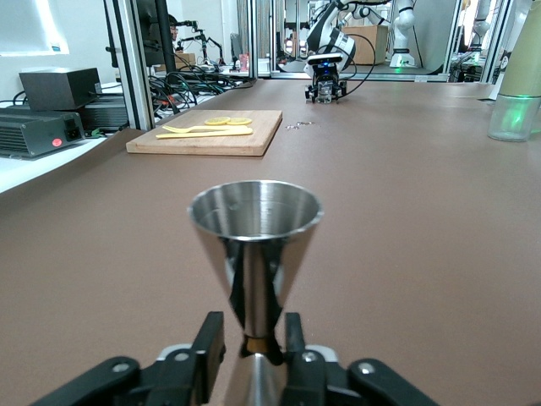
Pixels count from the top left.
Is the camera more than 8in away from point (175, 183)? (Y/N)
=> Y
Measured from the camera, is point (486, 382) farther than the steel double-cone jigger @ (256, 245)? (Y/N)
=> Y
Depth to point (84, 331), please.
=> about 8.4in
Does the camera see point (236, 252) at a greater distance than point (524, 296)? (Y/N)
=> N
Give the depth of point (423, 51) relative to the camera.
=> about 101.8in
